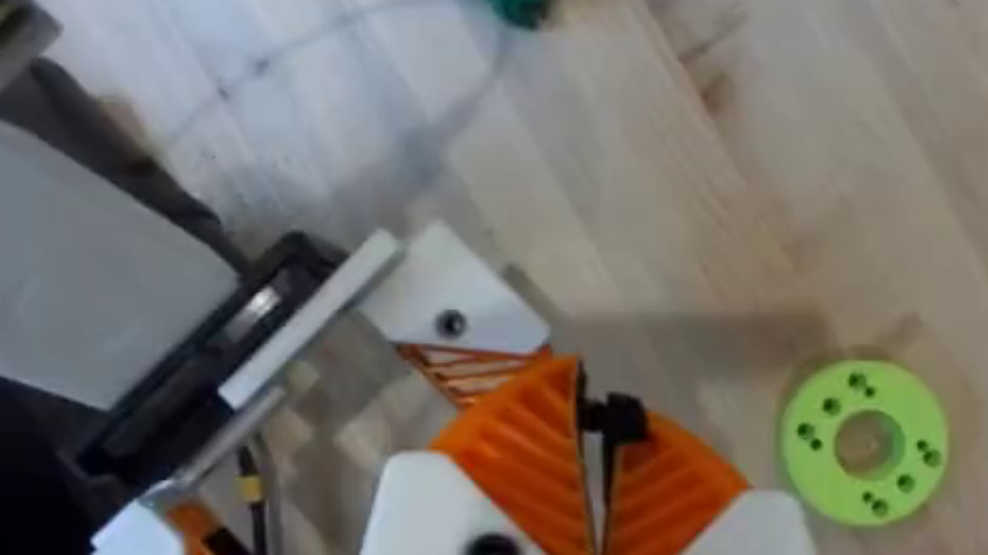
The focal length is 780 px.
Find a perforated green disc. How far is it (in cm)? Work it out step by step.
Pixel: (863, 423)
Edge pixels: (782, 444), (946, 444)
Size in pixels = 946 - 782 = 164 px
Actual size ≈ 8.7 cm
Depth = focal length × actual size / size in pixels = 780 × 8.7 / 164 = 41.4 cm
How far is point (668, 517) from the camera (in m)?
0.163
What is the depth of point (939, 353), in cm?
43.3
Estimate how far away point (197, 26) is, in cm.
42.8
